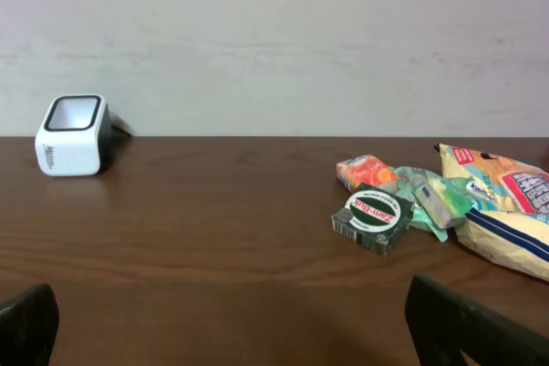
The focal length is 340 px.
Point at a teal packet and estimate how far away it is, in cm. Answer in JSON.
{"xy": [422, 222], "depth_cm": 38.3}
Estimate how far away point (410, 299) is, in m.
0.094
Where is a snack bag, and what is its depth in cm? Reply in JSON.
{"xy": [363, 169], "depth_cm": 43.8}
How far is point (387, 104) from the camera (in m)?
0.589
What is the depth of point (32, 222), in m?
0.409
